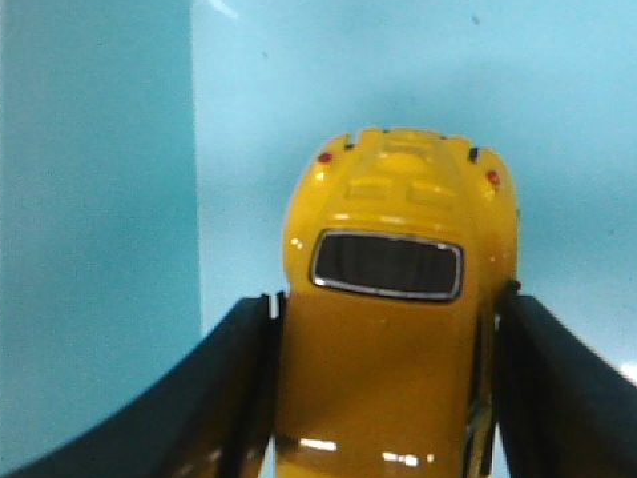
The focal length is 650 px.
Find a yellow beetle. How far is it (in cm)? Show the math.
Position in the image: (400, 235)
Endpoints: (285, 330), (492, 340)
Size in pixels = √((492 - 285)² + (340 - 330)²) = 207 px
Actual size ≈ 3.7 cm
Depth = focal length × actual size / size in pixels = 650 × 3.7 / 207 = 11.6 cm
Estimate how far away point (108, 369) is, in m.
0.193
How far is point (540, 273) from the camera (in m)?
0.238
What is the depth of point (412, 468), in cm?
10.5
